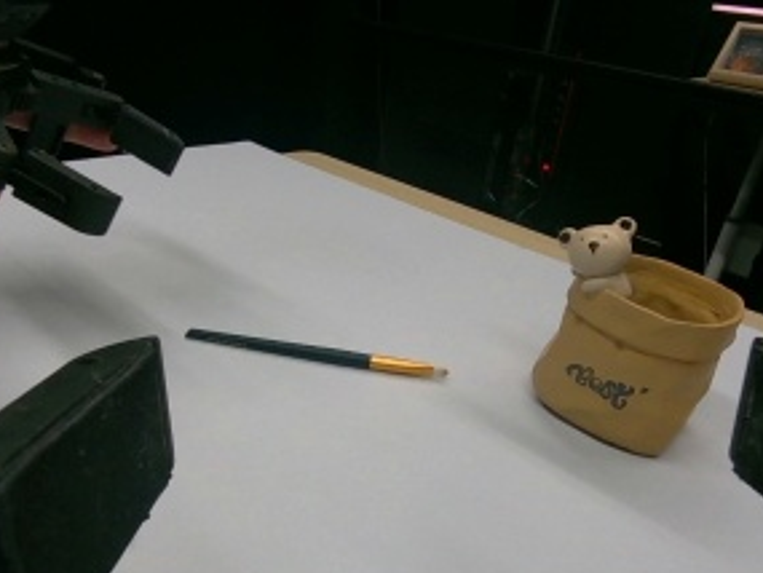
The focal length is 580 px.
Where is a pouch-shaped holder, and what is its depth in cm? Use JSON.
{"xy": [638, 352], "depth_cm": 26.1}
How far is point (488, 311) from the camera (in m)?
0.402
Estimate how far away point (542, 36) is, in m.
2.068
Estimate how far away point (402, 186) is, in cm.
69.5
